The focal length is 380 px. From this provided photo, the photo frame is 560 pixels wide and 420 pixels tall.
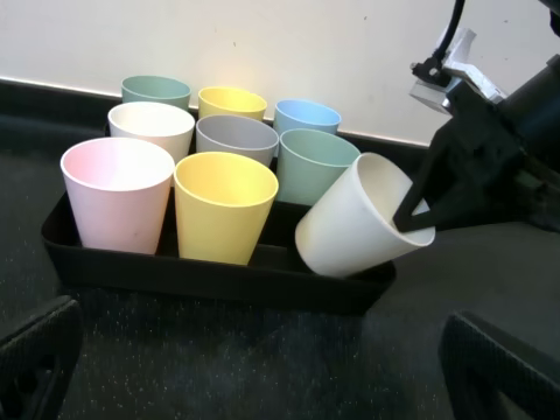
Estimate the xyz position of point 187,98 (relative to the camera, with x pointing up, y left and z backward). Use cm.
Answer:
(12.1, 10.1, -40.2)

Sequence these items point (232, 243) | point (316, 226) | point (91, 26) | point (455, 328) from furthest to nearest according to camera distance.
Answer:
point (91, 26), point (316, 226), point (232, 243), point (455, 328)

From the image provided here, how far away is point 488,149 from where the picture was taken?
22.3cm

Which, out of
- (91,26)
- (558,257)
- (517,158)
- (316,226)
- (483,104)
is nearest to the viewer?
(517,158)

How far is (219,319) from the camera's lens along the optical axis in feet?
0.899

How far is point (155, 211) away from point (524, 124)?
228 mm

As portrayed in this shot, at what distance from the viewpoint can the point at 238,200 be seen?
305 millimetres

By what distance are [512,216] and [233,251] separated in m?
0.173

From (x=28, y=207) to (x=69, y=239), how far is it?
0.082m

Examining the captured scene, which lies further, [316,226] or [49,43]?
[49,43]

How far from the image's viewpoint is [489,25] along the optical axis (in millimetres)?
461

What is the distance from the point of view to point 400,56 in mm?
469

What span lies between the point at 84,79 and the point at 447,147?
417 millimetres

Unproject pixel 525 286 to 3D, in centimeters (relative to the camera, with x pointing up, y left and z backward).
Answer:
(-7.6, -24.3, -40.0)

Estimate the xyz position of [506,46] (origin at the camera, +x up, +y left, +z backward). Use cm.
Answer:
(19.5, -26.8, -47.7)

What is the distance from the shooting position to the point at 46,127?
45.0 centimetres

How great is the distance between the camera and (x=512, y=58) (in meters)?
0.487

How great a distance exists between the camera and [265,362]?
0.253 metres

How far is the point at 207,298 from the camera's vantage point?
0.931 ft

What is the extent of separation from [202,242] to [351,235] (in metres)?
0.104

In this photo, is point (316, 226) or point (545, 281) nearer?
point (316, 226)

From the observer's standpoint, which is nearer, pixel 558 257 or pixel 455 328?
pixel 455 328

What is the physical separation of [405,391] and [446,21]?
0.403 metres
